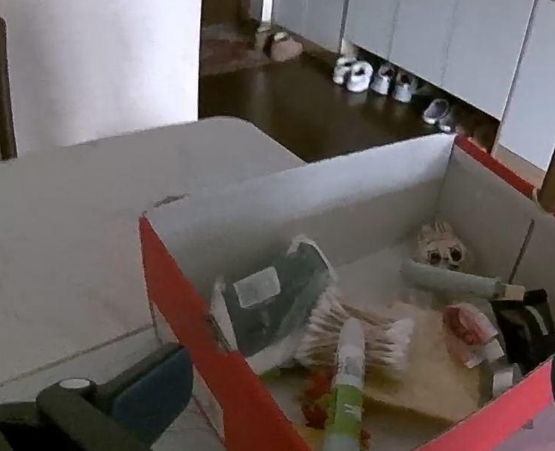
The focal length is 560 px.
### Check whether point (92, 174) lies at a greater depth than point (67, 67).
Nope

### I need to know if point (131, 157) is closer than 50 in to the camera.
Yep

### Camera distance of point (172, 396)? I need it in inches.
5.1 in

